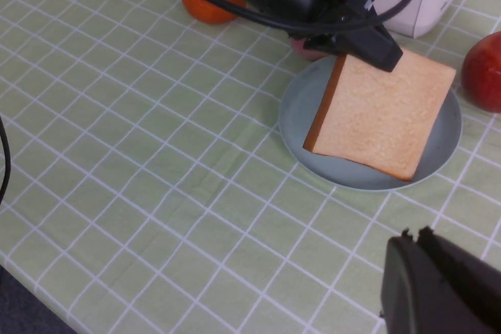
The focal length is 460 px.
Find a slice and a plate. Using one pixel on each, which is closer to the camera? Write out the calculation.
Slice: at (379, 107), depth ≈ 41.8 cm
Plate: at (352, 175), depth ≈ 47.6 cm
Depths: 41.8 < 47.6
Closer to the camera: slice
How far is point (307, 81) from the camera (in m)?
0.537
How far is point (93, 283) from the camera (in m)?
0.459
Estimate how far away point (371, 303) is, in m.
0.408
